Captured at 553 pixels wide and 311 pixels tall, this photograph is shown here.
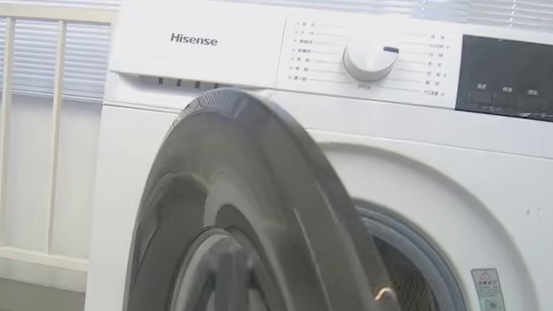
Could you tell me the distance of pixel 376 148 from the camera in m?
0.482

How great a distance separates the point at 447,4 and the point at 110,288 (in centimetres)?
124.1

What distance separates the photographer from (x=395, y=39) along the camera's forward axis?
1.630 feet

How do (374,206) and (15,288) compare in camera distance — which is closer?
(374,206)

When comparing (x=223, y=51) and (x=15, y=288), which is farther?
(x=15, y=288)

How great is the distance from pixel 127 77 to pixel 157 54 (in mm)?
44

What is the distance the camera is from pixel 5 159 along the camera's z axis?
1379 mm

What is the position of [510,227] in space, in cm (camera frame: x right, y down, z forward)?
(24.7, 7.8, 47.1)

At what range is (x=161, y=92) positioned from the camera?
19.59 inches

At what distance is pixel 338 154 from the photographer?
0.492 meters

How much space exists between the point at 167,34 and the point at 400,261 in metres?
0.377

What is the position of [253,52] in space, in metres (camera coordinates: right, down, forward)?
(-0.026, -0.112, 0.500)

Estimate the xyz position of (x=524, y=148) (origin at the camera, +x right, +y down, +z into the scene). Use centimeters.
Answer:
(25.4, -0.6, 47.1)

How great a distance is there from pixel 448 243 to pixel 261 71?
283 mm

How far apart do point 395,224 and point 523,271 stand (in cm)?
14.5

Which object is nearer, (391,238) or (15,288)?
(391,238)

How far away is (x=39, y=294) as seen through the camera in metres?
1.402

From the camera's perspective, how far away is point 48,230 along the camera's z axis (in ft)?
4.424

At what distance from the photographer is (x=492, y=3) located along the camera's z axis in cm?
133.6

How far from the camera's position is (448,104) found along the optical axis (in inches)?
18.89

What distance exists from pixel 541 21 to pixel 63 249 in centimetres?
161.4
